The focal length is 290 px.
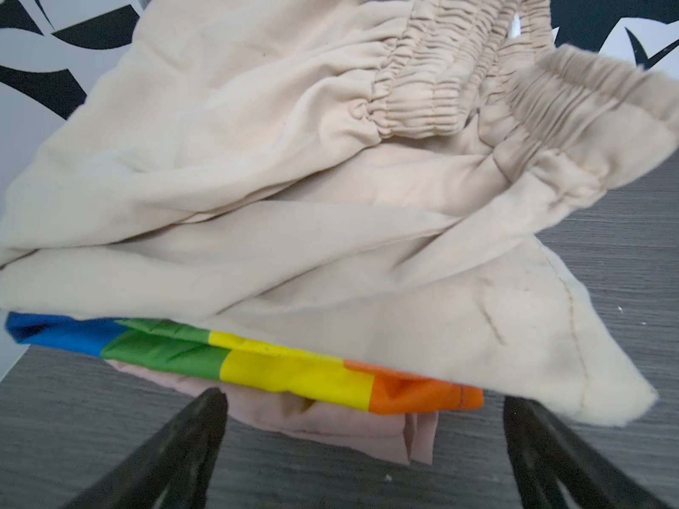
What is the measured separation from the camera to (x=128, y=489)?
0.06 metres

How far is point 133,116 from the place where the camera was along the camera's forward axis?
0.18m

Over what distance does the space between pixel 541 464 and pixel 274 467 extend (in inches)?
4.78

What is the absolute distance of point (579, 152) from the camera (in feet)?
0.25

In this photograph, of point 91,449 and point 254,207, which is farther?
point 91,449

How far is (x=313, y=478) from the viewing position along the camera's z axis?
14.3cm

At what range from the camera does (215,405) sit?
9.7cm

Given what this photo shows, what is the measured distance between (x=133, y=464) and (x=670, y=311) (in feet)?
0.89

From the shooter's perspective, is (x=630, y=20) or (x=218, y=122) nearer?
(x=218, y=122)

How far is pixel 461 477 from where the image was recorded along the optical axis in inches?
5.27

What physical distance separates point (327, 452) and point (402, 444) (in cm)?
4.5

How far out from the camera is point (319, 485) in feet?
0.46

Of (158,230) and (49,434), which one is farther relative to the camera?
(49,434)

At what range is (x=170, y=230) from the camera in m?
0.13

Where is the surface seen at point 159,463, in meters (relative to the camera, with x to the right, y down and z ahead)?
(-0.042, 0.046, 0.072)

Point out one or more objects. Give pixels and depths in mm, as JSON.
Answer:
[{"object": "grey tabletop", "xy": [648, 264], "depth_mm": 186}]

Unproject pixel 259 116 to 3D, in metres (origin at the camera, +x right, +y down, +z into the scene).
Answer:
(-0.040, -0.067, 0.147)

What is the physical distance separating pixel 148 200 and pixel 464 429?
0.581 ft
